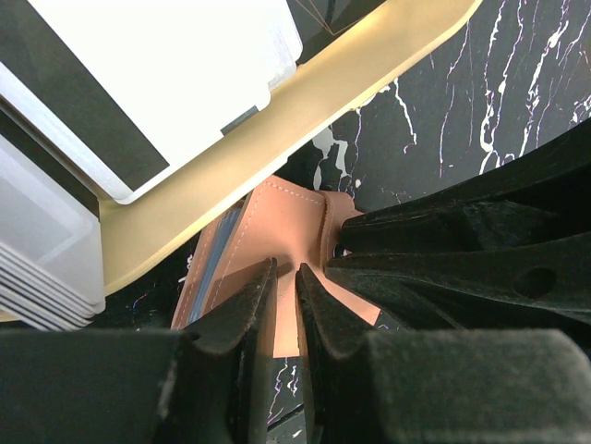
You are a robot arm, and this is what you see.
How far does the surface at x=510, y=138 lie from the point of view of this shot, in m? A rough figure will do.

0.25 m.

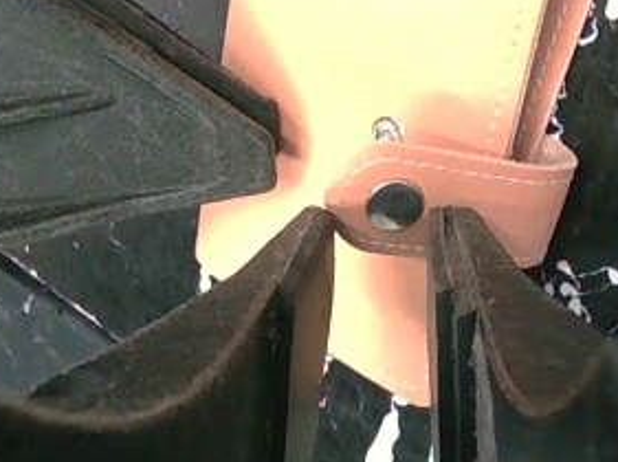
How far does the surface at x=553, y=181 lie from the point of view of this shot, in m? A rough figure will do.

0.16 m.

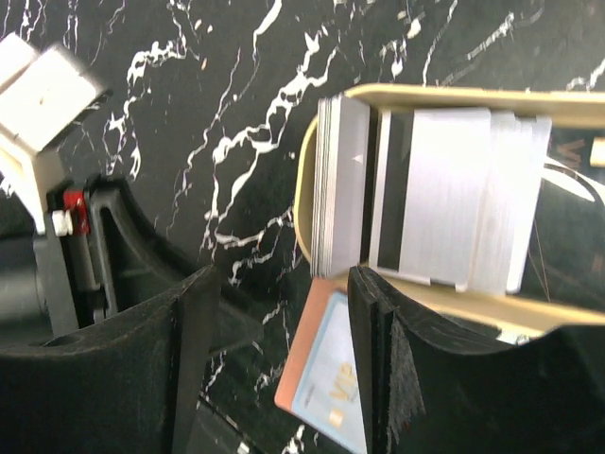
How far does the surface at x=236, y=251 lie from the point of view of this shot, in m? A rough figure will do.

0.27 m.

